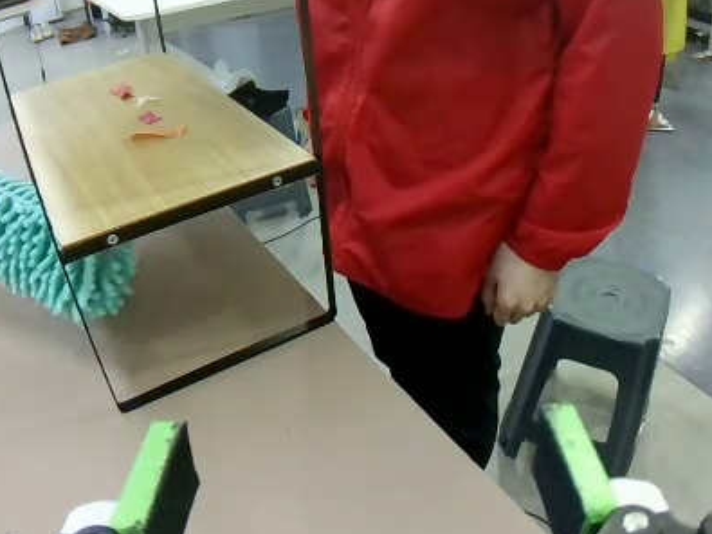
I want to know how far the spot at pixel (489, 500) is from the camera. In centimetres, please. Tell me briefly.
About 42.2 cm.
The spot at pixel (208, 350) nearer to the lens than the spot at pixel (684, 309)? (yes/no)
Yes.
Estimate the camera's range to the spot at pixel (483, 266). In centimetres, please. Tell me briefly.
I'd estimate 63.5 cm.
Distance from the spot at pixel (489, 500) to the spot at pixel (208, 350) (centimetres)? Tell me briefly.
Roughly 27.6 cm in a straight line.
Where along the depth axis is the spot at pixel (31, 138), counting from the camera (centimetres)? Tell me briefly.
Roughly 56.5 cm from the viewpoint.
